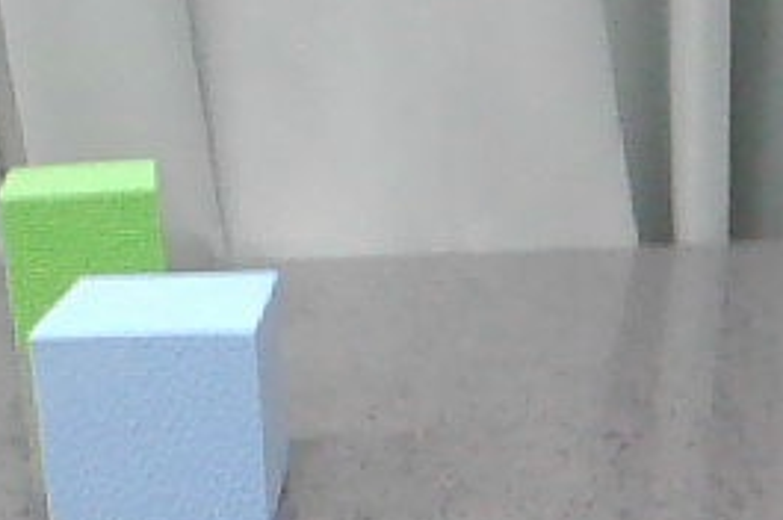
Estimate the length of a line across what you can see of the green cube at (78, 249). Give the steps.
True size ≈ 5.9 cm
Edges: (9, 257), (161, 240)
Size in pixels = √((161 − 9)² + (257 − 240)²) = 153 px
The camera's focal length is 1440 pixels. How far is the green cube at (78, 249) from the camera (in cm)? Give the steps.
Distance from the camera = focal length × true size ÷ size in pixels = 1440 × 5.9 ÷ 153 = 55.5 cm
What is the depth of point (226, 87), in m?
0.685
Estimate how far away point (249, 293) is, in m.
0.410
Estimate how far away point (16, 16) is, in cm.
65.2
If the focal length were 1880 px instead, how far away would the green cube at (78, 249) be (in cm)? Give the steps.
Distance from the camera = focal length × true size ÷ size in pixels = 1880 × 5.9 ÷ 153 = 72.5 cm
